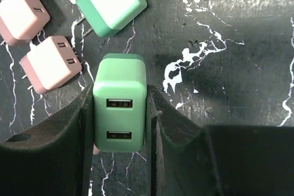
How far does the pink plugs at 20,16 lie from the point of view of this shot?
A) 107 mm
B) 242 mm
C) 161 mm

B)

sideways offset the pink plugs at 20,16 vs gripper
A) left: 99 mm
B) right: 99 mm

A)

